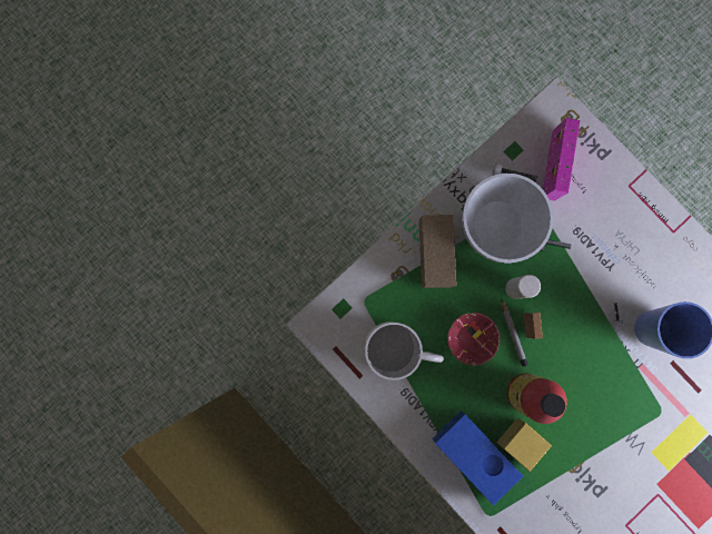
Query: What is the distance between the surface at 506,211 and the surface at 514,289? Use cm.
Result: 13.7
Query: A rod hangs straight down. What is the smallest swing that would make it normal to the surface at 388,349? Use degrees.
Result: 0
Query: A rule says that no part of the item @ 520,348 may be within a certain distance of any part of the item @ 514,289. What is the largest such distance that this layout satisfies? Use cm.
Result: 1.2
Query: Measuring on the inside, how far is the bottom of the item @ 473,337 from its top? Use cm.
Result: 2.2
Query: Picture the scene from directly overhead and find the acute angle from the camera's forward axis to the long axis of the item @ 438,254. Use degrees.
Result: 2
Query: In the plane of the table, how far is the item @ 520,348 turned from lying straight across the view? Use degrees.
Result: 71
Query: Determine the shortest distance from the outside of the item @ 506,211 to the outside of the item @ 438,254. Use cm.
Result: 1.3
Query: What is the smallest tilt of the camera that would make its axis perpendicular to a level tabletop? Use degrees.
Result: 4
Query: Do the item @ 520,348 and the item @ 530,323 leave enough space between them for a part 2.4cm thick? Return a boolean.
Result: False
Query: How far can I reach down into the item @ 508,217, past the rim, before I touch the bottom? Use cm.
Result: 7.0
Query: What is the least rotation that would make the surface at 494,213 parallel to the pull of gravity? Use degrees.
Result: 90
